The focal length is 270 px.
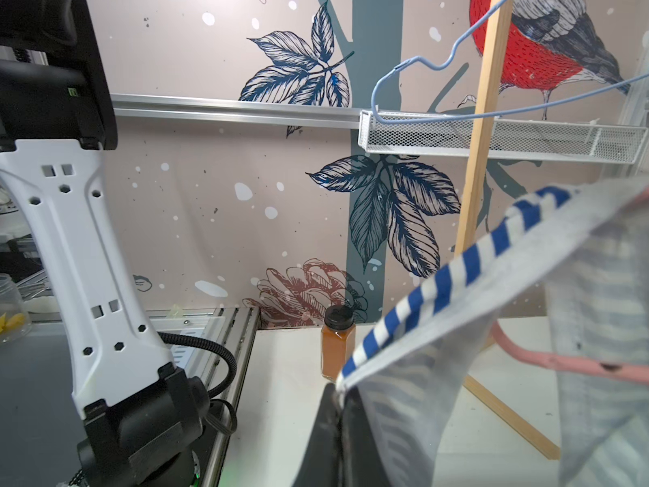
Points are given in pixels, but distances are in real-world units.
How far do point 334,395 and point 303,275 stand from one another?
493 mm

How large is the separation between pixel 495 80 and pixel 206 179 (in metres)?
0.461

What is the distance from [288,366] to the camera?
451 mm

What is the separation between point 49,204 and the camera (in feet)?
0.686

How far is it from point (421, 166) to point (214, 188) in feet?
1.278

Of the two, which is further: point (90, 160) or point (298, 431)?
point (298, 431)

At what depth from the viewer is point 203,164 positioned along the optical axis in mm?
494

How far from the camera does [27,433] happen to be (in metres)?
0.357

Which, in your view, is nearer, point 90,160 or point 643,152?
point 90,160

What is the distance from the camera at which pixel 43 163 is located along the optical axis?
0.681ft

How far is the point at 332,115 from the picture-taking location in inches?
17.68

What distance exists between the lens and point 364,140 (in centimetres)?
40.8

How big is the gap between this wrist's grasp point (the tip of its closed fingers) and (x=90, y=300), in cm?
22.3

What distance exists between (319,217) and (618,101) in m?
0.605

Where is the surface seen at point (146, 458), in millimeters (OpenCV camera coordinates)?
(-142, 160, 227)

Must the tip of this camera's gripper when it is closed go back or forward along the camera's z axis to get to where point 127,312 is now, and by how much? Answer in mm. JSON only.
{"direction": "forward", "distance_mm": 139}

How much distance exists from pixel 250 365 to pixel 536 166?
2.108 feet

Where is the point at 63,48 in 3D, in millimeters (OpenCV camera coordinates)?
(-183, -127, 199)

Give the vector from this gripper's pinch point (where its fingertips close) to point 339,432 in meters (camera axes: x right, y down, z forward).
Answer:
(-0.001, -0.002, -0.021)

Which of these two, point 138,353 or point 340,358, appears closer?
point 138,353

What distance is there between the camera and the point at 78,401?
0.691ft

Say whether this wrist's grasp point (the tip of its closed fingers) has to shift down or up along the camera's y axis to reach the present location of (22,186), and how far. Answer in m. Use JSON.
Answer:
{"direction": "up", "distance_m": 0.087}

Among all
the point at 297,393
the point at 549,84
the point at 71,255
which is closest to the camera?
the point at 71,255

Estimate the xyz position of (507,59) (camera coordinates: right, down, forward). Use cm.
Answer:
(32.2, -30.1, 45.9)

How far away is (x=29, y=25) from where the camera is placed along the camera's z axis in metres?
0.172

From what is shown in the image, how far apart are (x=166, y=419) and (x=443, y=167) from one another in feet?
1.757

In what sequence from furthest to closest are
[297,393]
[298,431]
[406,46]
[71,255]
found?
[406,46] → [297,393] → [298,431] → [71,255]
